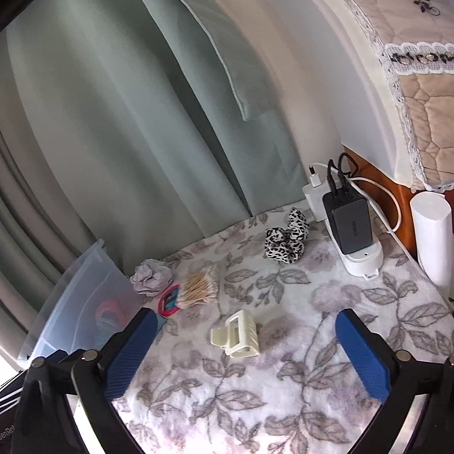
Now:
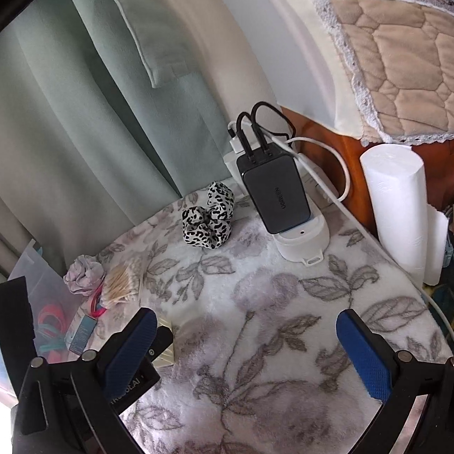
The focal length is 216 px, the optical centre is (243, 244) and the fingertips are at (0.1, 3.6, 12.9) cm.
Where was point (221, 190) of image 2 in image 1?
[300, 216]
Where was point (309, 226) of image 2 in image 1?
[371, 250]
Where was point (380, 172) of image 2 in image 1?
[423, 215]
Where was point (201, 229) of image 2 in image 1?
[283, 246]
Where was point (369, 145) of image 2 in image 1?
[416, 191]
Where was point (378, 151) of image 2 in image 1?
[422, 198]
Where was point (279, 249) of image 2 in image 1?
[346, 266]
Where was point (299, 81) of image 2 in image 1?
[368, 135]
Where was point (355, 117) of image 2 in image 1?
[408, 172]
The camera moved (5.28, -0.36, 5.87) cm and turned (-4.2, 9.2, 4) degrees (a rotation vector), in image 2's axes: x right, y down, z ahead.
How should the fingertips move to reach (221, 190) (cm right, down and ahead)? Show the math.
In image 1: (300, 216)
Lens distortion: too large to triangulate
Depth by eye ≈ 23.2 cm
Right of the camera ≈ -2.5 cm
Down from the camera ≈ -6.0 cm
Offset = (right, down, depth) − fingertips = (-2.5, -6.0, 23.2) − (0.1, 3.6, 12.9) = (-2.6, -9.6, 10.3) cm
Between the fingers? no
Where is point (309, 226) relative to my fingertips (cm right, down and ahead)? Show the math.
In image 1: (371, 250)
Lens distortion: too large to triangulate
Depth by eye ≈ 17.9 cm
Right of the camera ≈ 5.7 cm
Down from the camera ≈ -1.6 cm
Offset = (right, down, depth) − fingertips = (5.7, -1.6, 17.9) − (0.1, 3.6, 12.9) = (5.6, -5.2, 5.0) cm
Between the fingers? no
